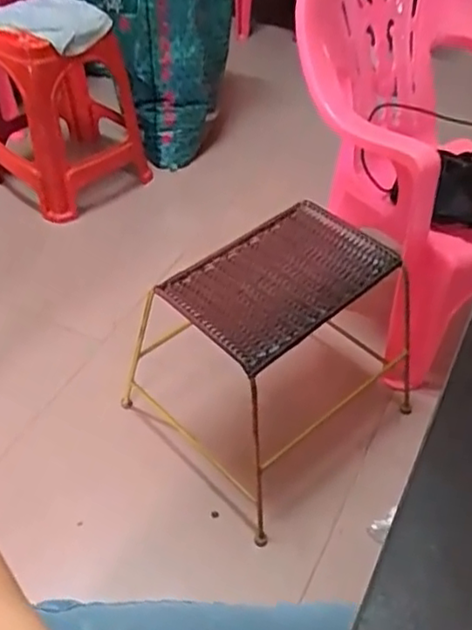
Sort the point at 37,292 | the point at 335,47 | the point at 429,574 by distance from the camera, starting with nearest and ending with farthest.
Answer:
1. the point at 429,574
2. the point at 335,47
3. the point at 37,292

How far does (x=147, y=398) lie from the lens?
117.7cm

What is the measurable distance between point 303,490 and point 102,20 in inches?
41.97

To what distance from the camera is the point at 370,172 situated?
1183 millimetres

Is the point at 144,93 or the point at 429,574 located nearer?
the point at 429,574

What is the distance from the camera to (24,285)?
6.168 feet

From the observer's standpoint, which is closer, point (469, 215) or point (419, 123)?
point (469, 215)

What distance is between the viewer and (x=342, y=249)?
3.491 feet

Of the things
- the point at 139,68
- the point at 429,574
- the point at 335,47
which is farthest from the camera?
the point at 139,68

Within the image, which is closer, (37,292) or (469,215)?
(469,215)

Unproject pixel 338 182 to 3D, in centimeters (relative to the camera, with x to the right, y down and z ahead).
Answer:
(19.7, -25.5, 127.0)

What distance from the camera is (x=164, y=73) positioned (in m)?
1.606

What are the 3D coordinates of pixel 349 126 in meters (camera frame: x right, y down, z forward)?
(0.180, -0.298, 1.044)

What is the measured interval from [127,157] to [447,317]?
2.982 feet

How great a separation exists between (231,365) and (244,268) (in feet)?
0.658

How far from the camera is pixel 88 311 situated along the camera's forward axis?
1.820m

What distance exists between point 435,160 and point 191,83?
84.3cm

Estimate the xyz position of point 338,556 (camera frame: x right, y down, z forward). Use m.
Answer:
(0.169, 0.401, 1.070)

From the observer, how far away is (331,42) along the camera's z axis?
1.111m

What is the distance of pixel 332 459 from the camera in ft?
3.753

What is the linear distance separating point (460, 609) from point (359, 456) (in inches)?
35.05

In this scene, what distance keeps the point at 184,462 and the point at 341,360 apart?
0.348 meters

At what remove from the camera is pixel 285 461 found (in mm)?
1154
